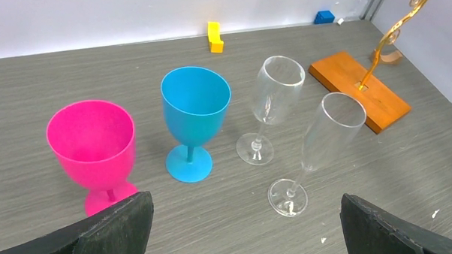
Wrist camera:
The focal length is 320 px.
### Should someone push the pink plastic goblet at <91, 130> rightward, as the camera sees it, to bring it within the gripper's reach?
yes

### If a robot misplaced the pink plastic goblet at <91, 130> onto the blue plastic goblet at <194, 89>'s location, which direction in the image fixes it, right or left?
left

